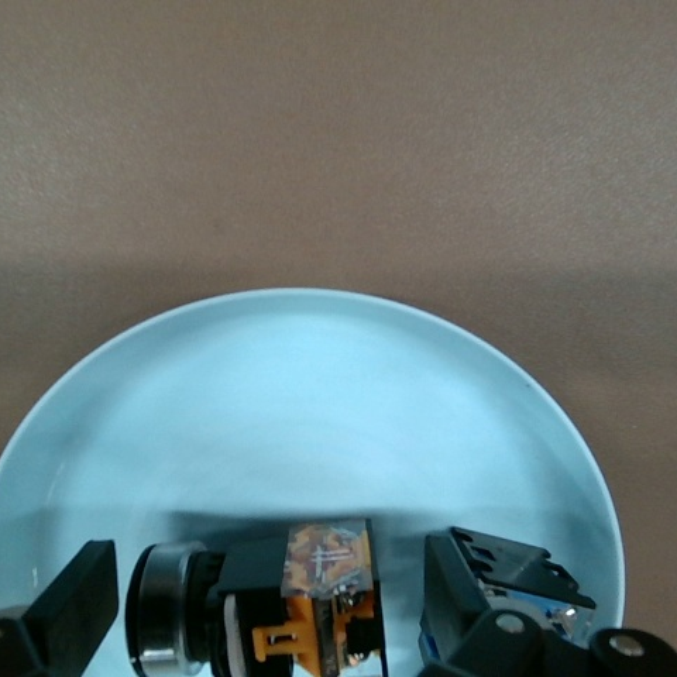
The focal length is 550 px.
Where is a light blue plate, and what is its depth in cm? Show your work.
Position in the image: (241, 415)
Opposite edges: (16, 434), (615, 519)
Size in pixels = √((615 − 16)² + (519 − 434)²) = 605 px
Actual size ≈ 16.3 cm
Depth = focal length × actual size ÷ size in pixels = 550 × 16.3 ÷ 605 = 14.8 cm
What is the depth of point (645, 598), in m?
0.175
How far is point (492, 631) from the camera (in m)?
0.103
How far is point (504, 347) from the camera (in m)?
0.161
